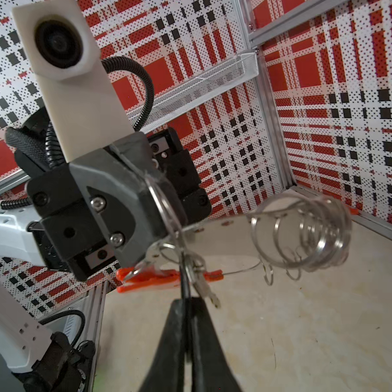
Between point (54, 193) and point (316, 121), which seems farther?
point (316, 121)

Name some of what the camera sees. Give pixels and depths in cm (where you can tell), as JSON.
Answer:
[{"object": "worktop", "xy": [346, 322], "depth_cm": 39.6}, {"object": "keyring", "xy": [195, 263]}, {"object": "keys", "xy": [204, 288]}]

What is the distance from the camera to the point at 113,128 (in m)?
0.144

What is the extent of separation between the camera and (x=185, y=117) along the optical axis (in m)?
0.676

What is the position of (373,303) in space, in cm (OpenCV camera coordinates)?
(31.0, 17.6, 40.3)

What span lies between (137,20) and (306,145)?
0.577 m

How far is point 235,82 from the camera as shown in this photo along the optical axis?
0.579m

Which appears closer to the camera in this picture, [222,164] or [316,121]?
[316,121]

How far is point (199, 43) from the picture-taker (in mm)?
622

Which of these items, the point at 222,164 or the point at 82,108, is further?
the point at 222,164

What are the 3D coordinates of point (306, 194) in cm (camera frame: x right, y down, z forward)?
(35.9, -0.5, 73.6)

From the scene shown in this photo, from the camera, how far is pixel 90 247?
136 millimetres

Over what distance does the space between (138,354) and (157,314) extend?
0.089 meters

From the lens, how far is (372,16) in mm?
373

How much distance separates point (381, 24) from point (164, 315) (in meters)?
0.690

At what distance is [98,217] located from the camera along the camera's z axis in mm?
121

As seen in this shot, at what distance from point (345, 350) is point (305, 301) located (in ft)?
0.311

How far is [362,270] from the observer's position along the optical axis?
0.457 metres
